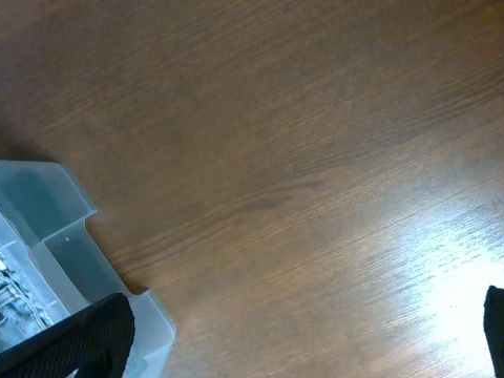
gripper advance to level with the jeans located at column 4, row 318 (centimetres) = 13.7
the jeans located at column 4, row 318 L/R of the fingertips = left
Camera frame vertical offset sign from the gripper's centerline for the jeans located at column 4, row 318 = down
